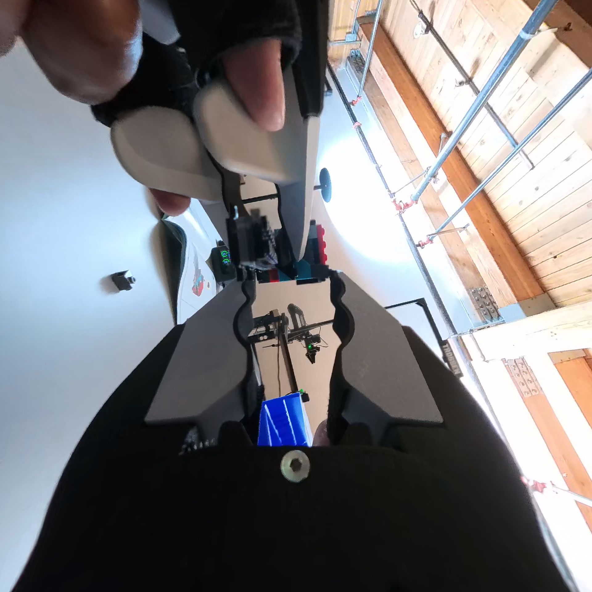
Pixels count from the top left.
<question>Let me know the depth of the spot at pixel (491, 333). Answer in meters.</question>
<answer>2.274 meters.</answer>
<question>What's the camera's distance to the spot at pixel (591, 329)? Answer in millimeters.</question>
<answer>Somewhere near 1536 millimeters.</answer>
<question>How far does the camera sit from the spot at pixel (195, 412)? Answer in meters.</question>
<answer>I'd estimate 0.064 meters.</answer>
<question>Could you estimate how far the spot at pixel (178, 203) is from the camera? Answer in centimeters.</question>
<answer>Maybe 11.5 centimeters.</answer>
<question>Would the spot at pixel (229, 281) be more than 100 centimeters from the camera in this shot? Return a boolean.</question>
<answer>false</answer>
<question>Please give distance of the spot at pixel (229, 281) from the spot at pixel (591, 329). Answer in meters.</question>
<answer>Around 2.232 meters.</answer>
